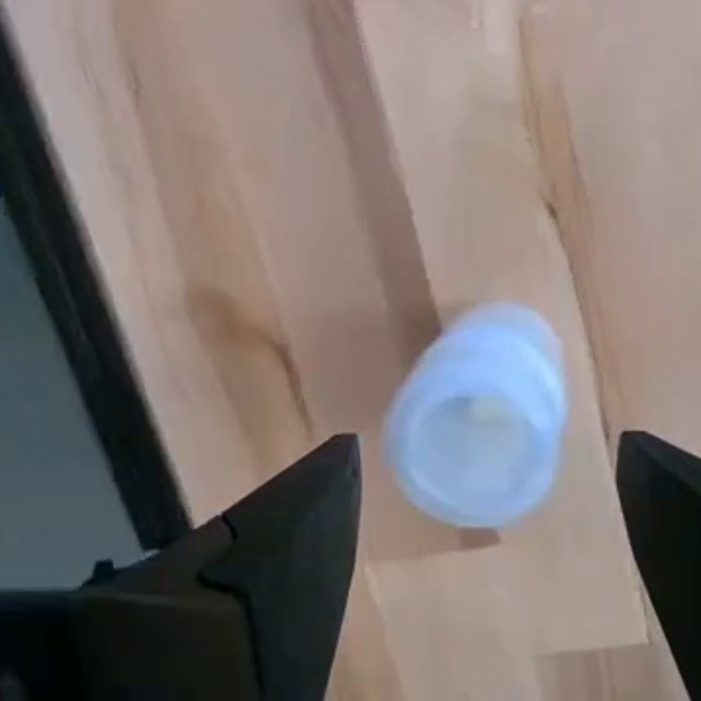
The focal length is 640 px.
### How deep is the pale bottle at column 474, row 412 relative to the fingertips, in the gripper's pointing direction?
0.024 m

